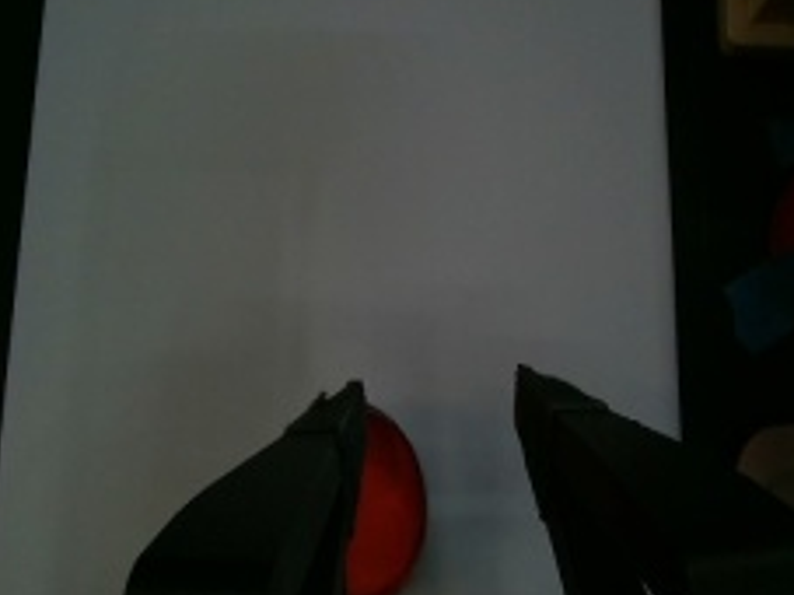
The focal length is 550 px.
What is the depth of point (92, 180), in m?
0.23
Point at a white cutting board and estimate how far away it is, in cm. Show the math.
Location: (351, 134)
Edge pixels: (19, 267), (669, 293)
Size in the image = sqrt((669 - 19)**2 + (293 - 267)**2) = 651 px
Physical size ~ 27.4 cm
Distance = focal length * physical size / size in the image = 550 * 27.4 / 651 = 23.1 cm
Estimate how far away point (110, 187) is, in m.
0.23
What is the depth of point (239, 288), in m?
0.23
